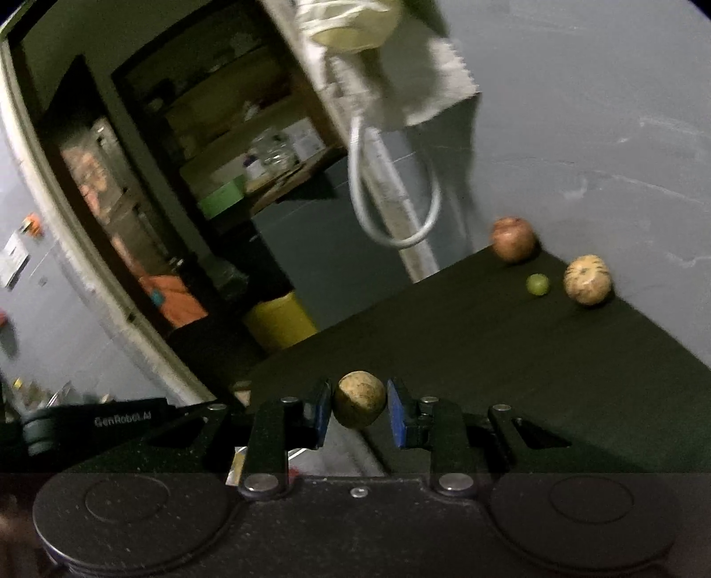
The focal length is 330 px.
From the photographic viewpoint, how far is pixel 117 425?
0.557 ft

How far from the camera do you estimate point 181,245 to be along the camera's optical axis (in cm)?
135.3

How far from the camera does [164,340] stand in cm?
83.7

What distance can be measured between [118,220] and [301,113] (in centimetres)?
118.9

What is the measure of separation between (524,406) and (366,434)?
0.160 m

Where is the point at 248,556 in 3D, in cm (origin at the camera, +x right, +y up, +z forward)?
(-1.6, -3.6, 3.6)

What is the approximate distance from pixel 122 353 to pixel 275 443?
92.5cm

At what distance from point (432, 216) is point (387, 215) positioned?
139 millimetres

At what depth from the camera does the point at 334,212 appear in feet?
3.573

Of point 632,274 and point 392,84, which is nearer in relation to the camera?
point 632,274

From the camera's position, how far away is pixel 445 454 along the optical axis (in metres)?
0.067

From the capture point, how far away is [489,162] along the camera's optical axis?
0.453 metres

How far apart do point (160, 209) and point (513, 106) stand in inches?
56.76

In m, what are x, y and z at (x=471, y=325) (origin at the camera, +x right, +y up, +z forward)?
(0.136, -0.023, 0.384)

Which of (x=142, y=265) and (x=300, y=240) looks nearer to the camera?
(x=300, y=240)

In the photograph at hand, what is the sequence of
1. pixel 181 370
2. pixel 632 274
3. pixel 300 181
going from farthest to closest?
pixel 300 181 → pixel 181 370 → pixel 632 274

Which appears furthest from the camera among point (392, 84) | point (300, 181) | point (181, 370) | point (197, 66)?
point (197, 66)

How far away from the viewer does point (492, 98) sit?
34.0 cm

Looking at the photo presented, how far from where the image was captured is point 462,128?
0.465 metres

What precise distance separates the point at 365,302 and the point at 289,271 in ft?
1.020

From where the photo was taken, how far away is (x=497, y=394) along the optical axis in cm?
29.1

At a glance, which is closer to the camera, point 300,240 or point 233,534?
point 233,534

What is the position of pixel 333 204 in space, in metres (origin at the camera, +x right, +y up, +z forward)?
(-0.084, 0.339, 1.077)
